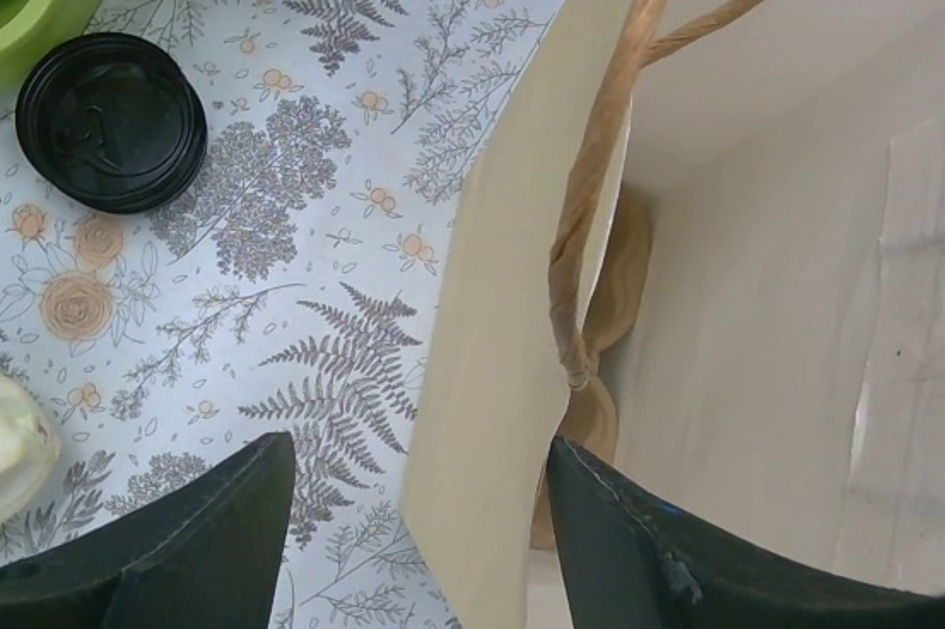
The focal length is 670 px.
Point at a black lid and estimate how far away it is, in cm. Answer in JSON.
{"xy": [110, 115], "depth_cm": 36.4}
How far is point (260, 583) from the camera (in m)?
0.124
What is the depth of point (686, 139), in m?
0.322
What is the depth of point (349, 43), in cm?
41.5
